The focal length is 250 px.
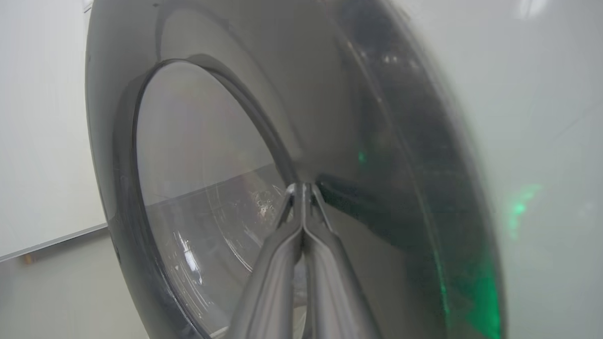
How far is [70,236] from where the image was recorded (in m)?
0.81

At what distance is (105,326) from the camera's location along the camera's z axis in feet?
1.89

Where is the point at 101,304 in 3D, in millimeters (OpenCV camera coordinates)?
(-568, 383, 645)

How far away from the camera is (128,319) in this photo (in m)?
0.60

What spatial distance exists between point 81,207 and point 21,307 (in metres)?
0.34

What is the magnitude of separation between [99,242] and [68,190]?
26.5 cm

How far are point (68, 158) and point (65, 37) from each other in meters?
0.38

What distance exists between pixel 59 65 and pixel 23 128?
0.22 m

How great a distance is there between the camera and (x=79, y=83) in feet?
2.57

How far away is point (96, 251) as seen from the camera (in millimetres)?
899

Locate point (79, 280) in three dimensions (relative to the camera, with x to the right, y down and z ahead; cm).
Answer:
(-72.5, 36.0, 74.4)

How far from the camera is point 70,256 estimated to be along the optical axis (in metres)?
0.85

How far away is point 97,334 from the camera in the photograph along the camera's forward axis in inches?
21.63

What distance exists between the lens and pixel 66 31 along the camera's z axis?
73.8 centimetres

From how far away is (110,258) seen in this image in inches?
34.06

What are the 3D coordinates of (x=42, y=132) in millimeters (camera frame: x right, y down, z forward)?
(-807, -116, 729)
